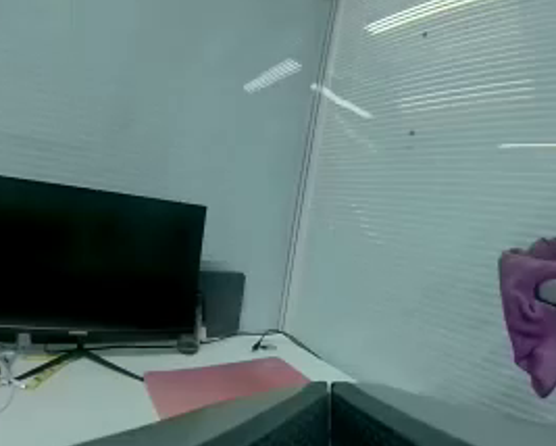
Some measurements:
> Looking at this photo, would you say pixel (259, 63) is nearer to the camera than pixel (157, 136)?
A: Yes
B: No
B
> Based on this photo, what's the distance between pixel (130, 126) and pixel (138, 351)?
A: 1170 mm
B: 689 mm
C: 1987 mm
B
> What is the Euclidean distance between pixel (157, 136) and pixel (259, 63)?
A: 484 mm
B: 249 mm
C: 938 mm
A
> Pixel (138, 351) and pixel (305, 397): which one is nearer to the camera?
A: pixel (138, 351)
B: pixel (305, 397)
B
